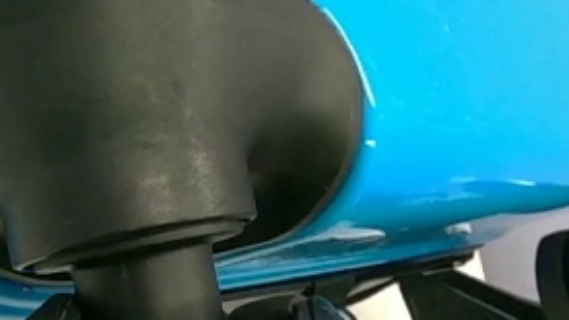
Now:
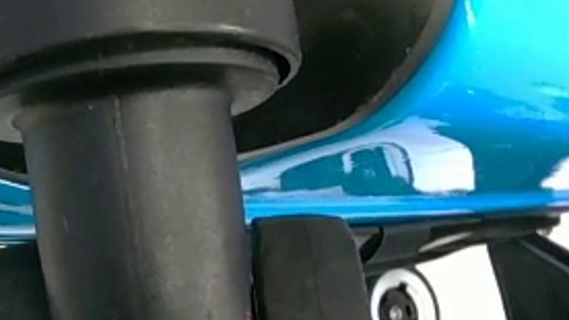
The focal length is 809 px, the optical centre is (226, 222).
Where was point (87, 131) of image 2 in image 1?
moved
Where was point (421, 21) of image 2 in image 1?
moved
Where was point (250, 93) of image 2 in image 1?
moved
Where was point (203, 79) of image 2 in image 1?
moved
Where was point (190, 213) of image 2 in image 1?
moved
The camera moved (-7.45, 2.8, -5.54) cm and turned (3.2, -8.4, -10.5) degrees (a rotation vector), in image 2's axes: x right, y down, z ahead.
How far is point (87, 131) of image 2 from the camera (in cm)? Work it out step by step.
Match in image 1: it moved, so can't triangulate
Estimated depth ~ 8.7 cm
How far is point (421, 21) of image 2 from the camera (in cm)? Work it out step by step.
Match in image 1: it moved, so can't triangulate
Estimated depth ~ 11.3 cm
